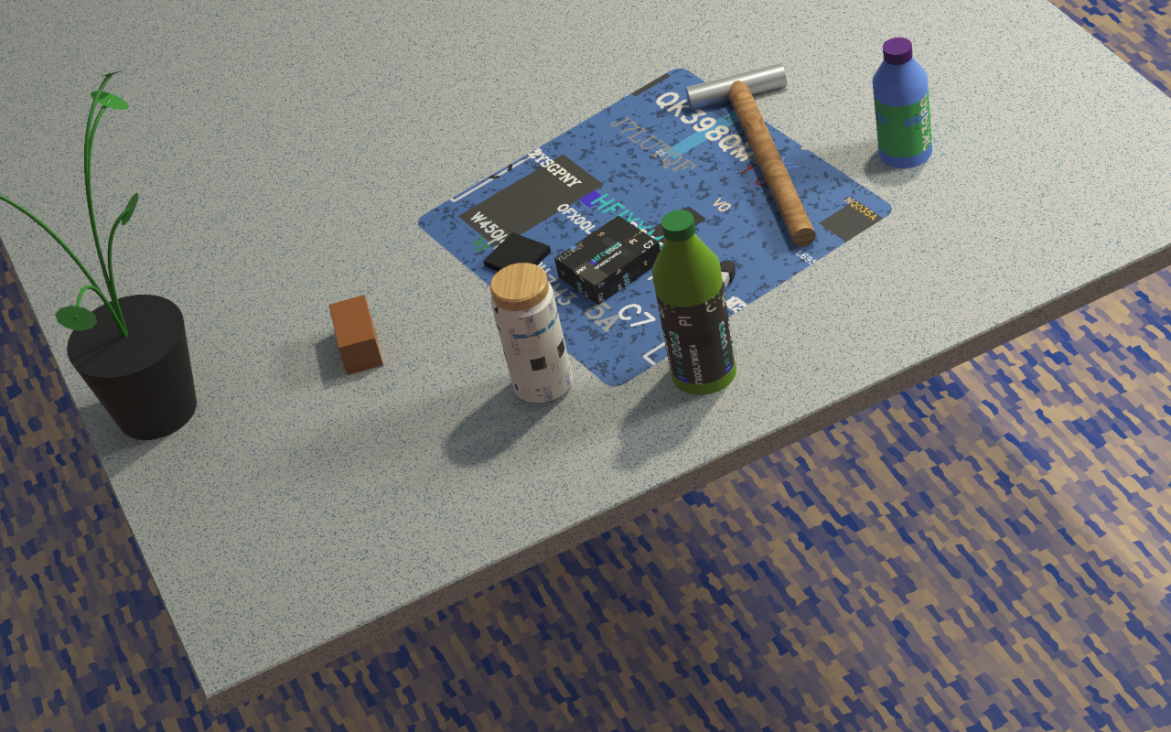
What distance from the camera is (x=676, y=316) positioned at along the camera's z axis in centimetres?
206.5

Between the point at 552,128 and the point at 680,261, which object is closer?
the point at 680,261

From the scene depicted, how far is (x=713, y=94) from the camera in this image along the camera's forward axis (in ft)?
8.004

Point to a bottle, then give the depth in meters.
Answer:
[902,107], 2.271 meters

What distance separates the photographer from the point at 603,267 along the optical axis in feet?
7.374

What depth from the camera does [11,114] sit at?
8.762ft

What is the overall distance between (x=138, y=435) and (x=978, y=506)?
1266mm

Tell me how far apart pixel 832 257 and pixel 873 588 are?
2.626 ft

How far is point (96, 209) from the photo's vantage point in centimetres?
250.6

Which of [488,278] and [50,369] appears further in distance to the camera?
[50,369]

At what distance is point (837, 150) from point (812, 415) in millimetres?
394

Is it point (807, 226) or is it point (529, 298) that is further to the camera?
point (807, 226)

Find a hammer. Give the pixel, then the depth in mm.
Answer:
[759, 137], 2362 mm

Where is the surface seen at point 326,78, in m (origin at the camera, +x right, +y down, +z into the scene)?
(-0.309, -0.343, 2.618)

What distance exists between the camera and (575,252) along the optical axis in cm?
227.2

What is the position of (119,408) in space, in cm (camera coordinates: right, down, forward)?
(-46.2, 4.2, 217.4)

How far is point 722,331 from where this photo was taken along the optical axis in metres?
2.091

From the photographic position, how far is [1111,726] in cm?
270.5

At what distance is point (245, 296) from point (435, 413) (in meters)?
0.304
